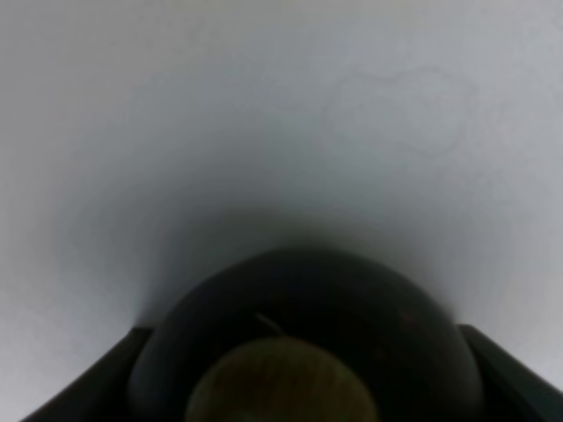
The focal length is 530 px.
Tell me the distance from the viewpoint to the spot at (469, 309).
Answer: 4.2 inches
How far would I have to move to get from the spot at (481, 381) to the spot at (65, 18) in a straight line?
Answer: 3.6 inches
In this picture, how far from the camera is the spot at (481, 381)?
Answer: 3.7 inches
What distance separates the spot at (151, 32) from the camera?
Answer: 3.4 inches
From where this photo was taken, how far away is the spot at (168, 113)?
Answer: 3.5 inches
how far the spot at (168, 113) from the spot at (151, 32)
Answer: 0.5 inches
